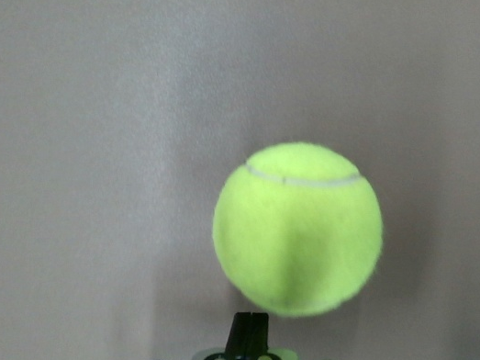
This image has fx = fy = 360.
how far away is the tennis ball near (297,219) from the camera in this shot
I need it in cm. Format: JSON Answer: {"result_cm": 13.2}
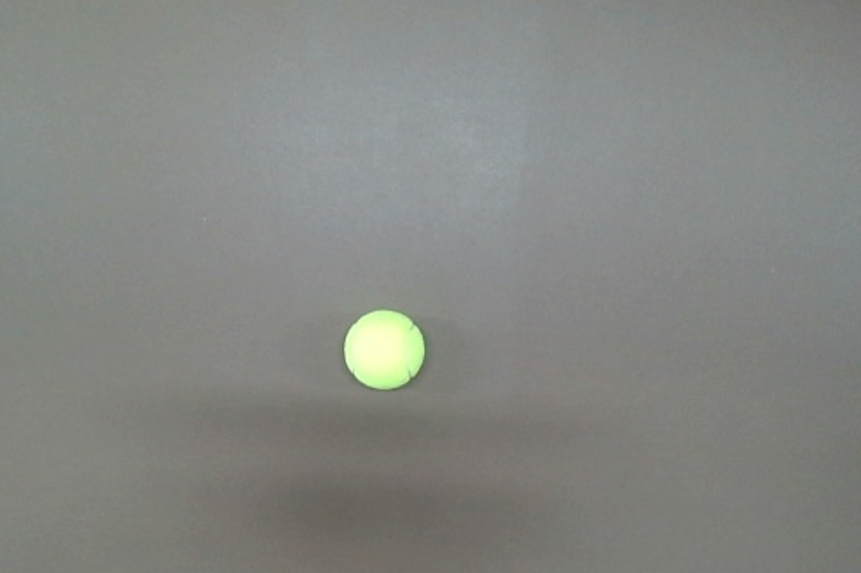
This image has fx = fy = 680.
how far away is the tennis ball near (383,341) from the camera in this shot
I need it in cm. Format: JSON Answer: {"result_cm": 54.3}
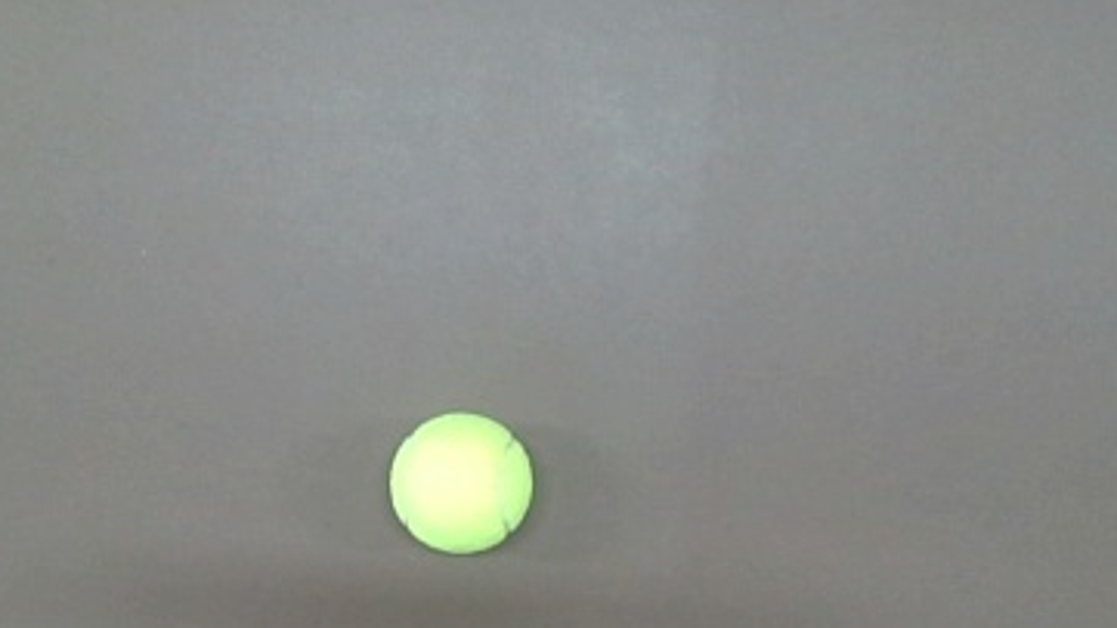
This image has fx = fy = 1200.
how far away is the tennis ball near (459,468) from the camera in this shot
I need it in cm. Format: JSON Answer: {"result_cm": 54.3}
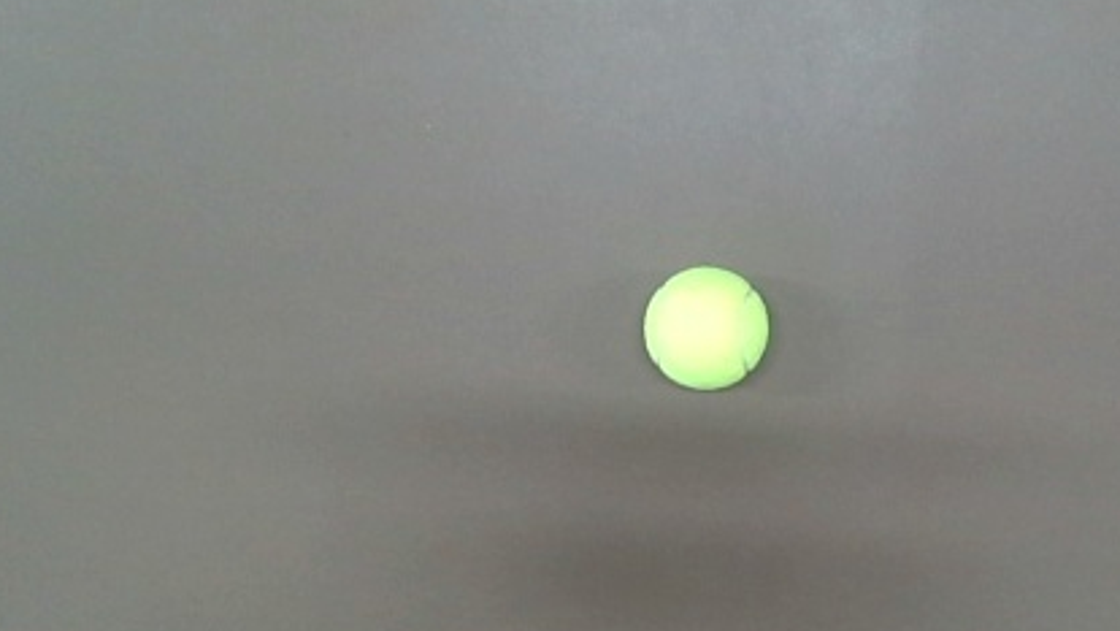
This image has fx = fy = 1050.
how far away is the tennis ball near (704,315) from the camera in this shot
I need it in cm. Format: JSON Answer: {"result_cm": 54.3}
